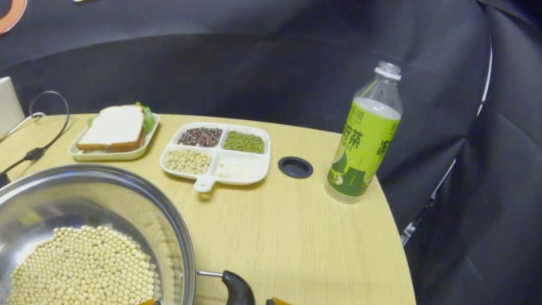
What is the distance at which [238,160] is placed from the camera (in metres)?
0.390

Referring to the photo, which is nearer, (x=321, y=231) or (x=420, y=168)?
(x=321, y=231)

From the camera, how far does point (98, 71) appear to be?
1.763ft

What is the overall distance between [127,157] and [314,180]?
0.970ft

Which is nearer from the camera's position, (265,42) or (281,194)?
(281,194)

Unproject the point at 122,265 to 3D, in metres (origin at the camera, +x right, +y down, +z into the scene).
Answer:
(-0.143, 0.122, 0.198)

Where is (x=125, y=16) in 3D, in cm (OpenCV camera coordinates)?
(-30.8, -39.9, 47.5)

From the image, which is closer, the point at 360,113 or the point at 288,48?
the point at 360,113

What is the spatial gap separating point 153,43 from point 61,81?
29.7cm

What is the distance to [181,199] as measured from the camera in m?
0.319

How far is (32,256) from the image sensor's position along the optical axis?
0.171 m

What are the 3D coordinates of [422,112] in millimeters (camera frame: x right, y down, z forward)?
(420, -146, 625)

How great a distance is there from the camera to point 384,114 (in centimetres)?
28.0

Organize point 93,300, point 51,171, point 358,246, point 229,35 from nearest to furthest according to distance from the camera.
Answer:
1. point 93,300
2. point 51,171
3. point 358,246
4. point 229,35

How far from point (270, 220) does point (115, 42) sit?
1.924 feet

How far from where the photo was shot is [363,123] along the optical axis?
29.3 centimetres

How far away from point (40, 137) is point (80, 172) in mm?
354

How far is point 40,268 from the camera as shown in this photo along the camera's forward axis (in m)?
0.165

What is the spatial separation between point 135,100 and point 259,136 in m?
0.371

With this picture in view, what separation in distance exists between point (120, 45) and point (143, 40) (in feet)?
0.200

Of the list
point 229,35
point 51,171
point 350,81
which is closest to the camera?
point 51,171

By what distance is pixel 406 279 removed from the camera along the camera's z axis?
255 mm

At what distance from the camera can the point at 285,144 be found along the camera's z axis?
47.0 cm
